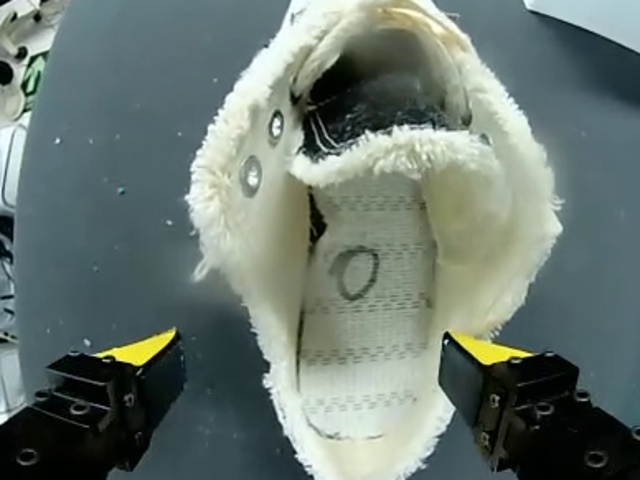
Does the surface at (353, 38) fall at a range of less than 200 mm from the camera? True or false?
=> true
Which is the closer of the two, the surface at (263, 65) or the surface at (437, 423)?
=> surface at (263, 65)
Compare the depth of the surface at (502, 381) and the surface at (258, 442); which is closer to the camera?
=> surface at (502, 381)
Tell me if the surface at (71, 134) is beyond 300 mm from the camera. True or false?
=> false
